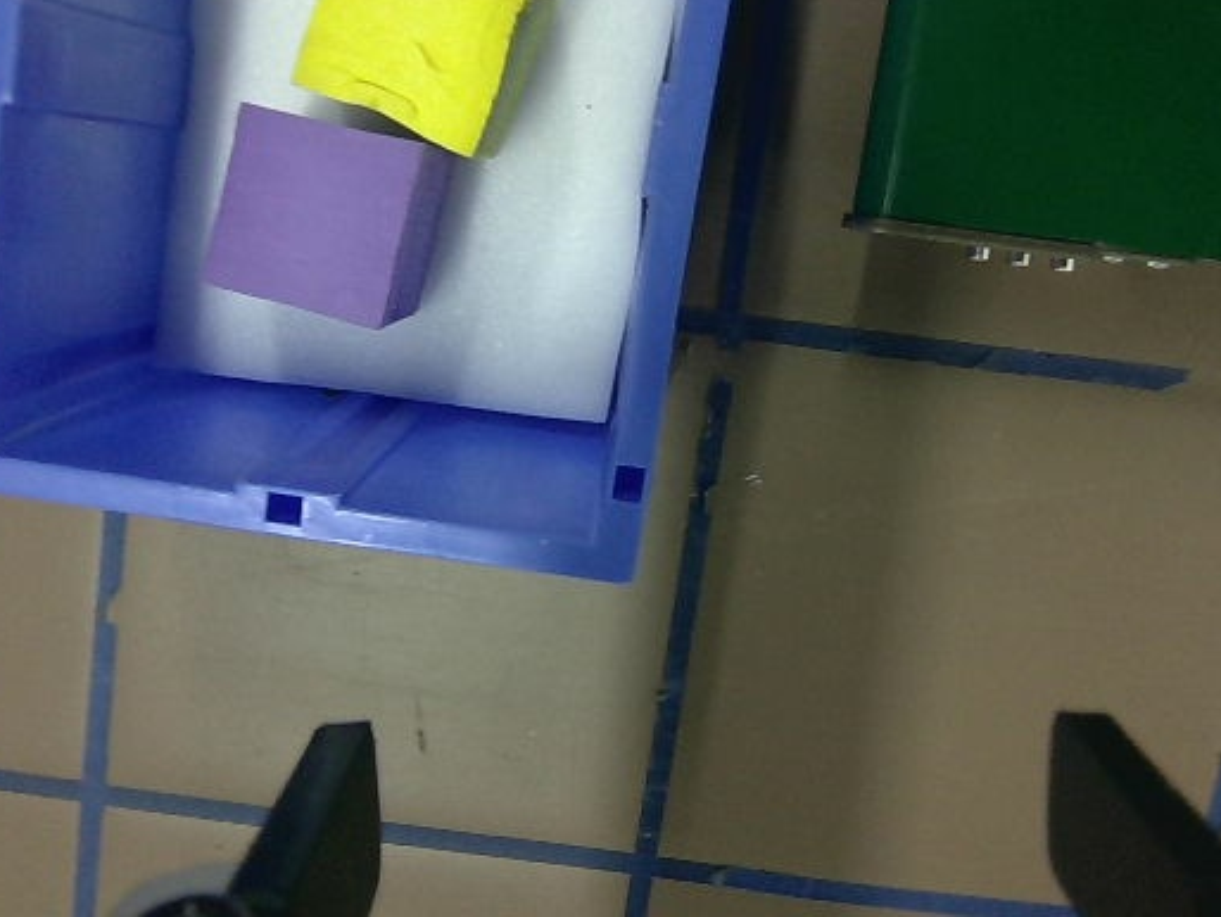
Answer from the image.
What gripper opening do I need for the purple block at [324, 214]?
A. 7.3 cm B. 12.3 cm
A
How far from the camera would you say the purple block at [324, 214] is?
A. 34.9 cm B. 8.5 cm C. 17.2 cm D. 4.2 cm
A
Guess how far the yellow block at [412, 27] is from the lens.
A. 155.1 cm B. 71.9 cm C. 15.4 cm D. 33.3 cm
D
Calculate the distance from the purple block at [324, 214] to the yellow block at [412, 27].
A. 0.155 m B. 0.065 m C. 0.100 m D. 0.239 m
B
